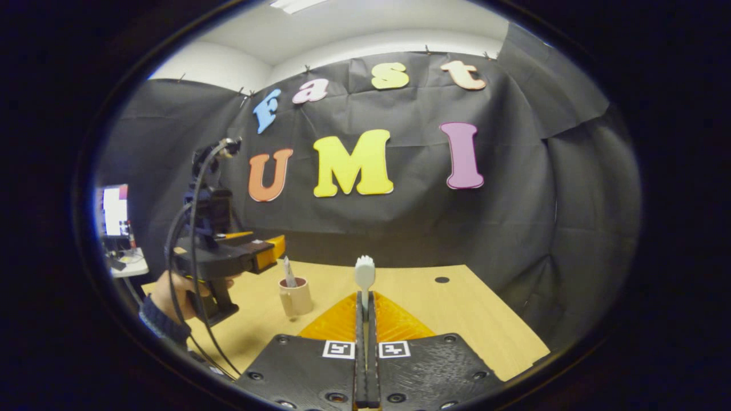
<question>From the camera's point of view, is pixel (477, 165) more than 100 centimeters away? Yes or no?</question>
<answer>no</answer>
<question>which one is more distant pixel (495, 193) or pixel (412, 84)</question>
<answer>pixel (412, 84)</answer>
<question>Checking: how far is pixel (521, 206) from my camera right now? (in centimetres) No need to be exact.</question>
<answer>54 centimeters</answer>
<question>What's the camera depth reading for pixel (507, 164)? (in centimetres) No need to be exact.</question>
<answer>56 centimeters</answer>
